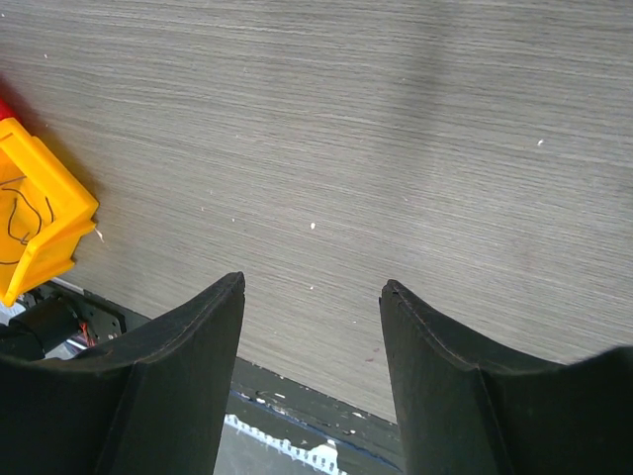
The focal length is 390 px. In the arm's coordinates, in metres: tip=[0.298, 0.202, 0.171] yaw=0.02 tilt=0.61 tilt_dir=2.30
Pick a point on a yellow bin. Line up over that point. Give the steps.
Yellow bin: at (32, 262)
Where the gripper would land: (403, 181)
Offset right in the picture ≈ -0.347 m
Offset up in the picture ≈ -0.106 m
Picture right, in the arm's axes = (cos(yaw), sin(yaw)) = (cos(0.02), sin(0.02)) = (1.000, 0.020)
Picture up, in the arm's axes = (-sin(yaw), cos(yaw)) = (-0.020, 1.000)
Move = offset right × picture right + offset up × picture up = -0.347 × (1.000, 0.020) + (-0.106) × (-0.020, 1.000) = (-0.345, -0.113) m
New position = tip + move = (0.298, 0.202) + (-0.345, -0.113) = (-0.047, 0.089) m
Distance to move = √((-0.345)² + (-0.113)²) = 0.363 m
Lined up before moving (within 0.02 m)? 0.363 ≥ 0.02, so no
